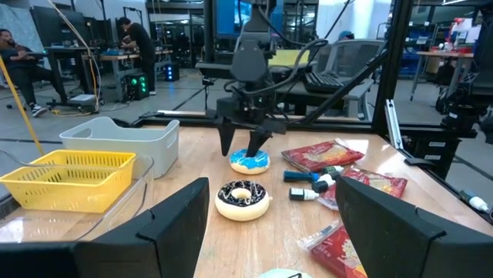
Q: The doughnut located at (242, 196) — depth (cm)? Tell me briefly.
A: Approximately 39.7 centimeters.
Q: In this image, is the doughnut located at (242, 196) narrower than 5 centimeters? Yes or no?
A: No.
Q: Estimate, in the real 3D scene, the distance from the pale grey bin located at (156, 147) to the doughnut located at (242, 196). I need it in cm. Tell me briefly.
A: Just about 18.8 centimeters.
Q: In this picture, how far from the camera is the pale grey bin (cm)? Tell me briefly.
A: Close to 46.1 centimeters.
